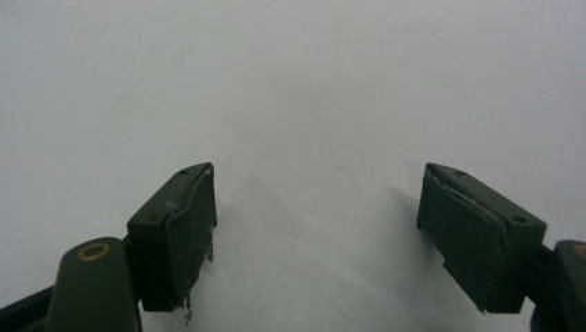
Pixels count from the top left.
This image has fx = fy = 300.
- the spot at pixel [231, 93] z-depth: 13.9 cm.
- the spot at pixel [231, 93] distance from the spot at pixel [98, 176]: 6.5 cm.
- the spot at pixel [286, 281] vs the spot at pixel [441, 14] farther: The spot at pixel [441, 14].
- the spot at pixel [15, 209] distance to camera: 11.1 cm.
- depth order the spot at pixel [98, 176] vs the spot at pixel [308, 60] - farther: The spot at pixel [308, 60].
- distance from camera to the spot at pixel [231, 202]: 10.9 cm.
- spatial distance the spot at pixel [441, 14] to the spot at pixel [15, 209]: 22.6 cm.
